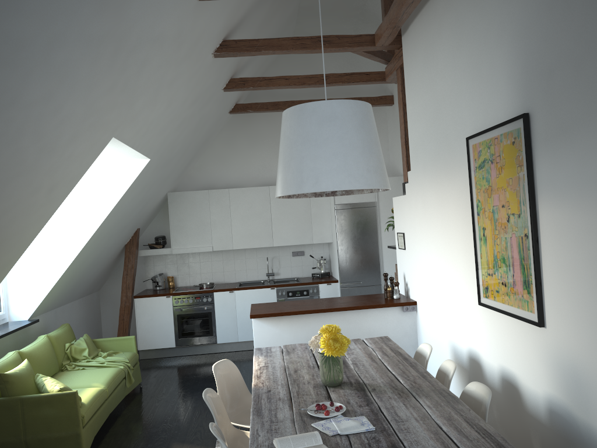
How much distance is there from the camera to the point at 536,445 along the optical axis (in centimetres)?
302

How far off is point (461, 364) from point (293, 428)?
205cm

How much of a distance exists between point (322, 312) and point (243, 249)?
3.19 metres

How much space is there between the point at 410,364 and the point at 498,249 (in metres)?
0.96

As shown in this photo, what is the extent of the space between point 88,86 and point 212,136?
4.61 m

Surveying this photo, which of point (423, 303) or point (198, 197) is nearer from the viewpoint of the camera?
point (423, 303)

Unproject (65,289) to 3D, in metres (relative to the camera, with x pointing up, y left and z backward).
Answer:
(-0.76, 2.73, -6.07)

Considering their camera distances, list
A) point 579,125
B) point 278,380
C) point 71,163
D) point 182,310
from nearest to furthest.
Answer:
1. point 579,125
2. point 278,380
3. point 71,163
4. point 182,310

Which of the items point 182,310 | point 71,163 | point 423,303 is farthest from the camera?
point 182,310

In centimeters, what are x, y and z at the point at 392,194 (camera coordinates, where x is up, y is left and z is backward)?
(43, -138, -757)

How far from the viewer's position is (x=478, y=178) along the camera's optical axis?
3484 millimetres

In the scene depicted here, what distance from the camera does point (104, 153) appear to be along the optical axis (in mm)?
5002

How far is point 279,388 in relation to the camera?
3.18 meters

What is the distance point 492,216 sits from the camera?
10.9 feet

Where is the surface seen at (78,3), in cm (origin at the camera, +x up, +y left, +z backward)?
(109, 109, -256)

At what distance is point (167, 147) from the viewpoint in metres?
5.91

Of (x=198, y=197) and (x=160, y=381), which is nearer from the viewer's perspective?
(x=160, y=381)

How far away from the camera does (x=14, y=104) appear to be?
2649 mm

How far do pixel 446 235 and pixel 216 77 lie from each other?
3153 millimetres

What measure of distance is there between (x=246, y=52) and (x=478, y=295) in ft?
10.4

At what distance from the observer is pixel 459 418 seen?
2528 millimetres

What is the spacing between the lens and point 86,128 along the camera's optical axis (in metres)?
3.62

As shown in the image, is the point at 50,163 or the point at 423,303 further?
the point at 423,303
